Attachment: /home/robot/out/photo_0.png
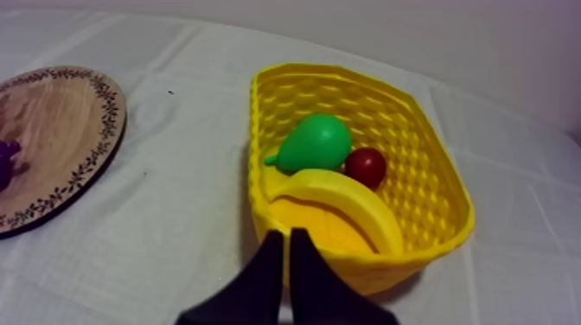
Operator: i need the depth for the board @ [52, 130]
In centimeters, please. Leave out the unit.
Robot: 32.8
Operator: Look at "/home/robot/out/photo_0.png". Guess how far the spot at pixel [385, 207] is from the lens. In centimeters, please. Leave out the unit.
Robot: 31.6
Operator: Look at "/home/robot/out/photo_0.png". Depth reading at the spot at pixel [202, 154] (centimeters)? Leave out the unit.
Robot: 35.4
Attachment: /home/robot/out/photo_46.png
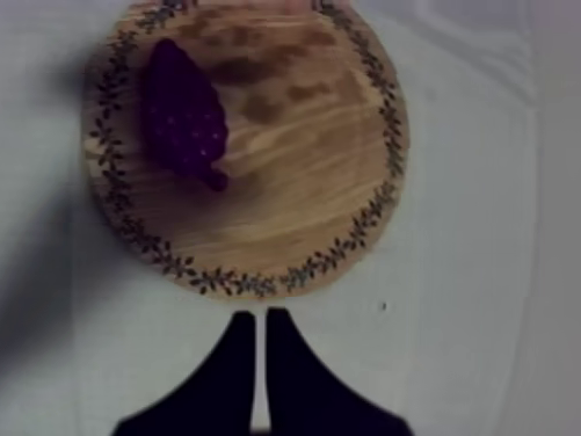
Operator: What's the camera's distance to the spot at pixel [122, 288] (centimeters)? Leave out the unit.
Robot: 35.0
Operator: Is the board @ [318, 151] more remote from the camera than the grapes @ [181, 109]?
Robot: yes
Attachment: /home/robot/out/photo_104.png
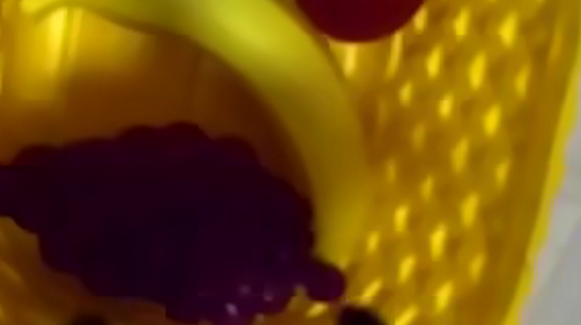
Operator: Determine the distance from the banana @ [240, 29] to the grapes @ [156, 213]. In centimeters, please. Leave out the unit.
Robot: 6.3
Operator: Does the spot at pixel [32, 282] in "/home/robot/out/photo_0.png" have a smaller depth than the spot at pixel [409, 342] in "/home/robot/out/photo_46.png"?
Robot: yes
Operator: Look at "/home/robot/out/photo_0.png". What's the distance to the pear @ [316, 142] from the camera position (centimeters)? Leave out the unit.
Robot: 33.3
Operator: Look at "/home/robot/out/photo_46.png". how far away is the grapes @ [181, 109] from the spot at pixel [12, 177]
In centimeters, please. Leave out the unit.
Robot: 15.0
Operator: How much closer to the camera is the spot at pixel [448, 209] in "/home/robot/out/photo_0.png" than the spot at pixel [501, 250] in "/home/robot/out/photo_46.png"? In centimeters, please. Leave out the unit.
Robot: 23.8
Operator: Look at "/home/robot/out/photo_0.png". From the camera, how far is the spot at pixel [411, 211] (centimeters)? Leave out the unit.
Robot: 31.3
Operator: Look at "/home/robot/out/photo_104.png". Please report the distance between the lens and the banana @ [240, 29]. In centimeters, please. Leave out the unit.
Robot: 24.6
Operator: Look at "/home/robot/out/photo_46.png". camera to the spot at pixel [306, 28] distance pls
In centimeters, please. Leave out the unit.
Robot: 39.0
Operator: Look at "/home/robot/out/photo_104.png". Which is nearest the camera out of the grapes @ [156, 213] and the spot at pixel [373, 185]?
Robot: grapes @ [156, 213]
